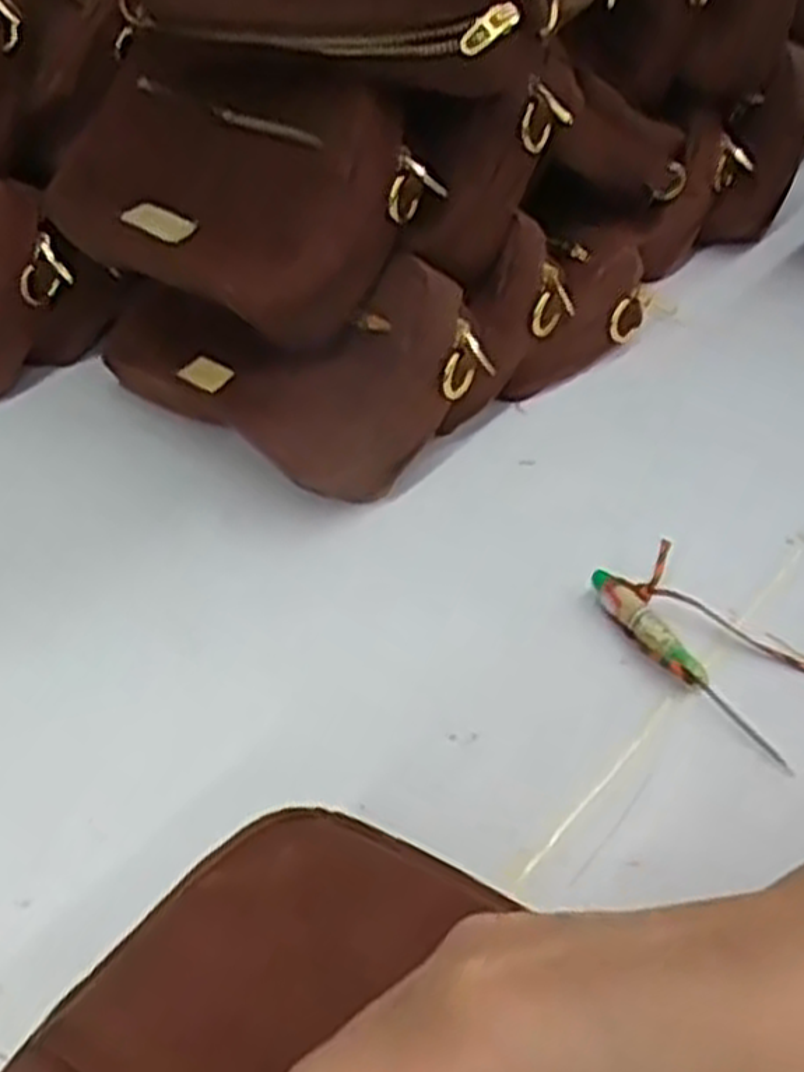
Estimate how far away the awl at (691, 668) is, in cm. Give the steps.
Edges: (592, 574), (790, 771)
Real size ≈ 10.8 cm
Size in the image = √((790 - 592)² + (771 - 574)²) = 279 px
Focal length ≈ 1100 px
Depth = focal length × real size / size in the image = 1100 × 10.8 / 279 = 42.6 cm
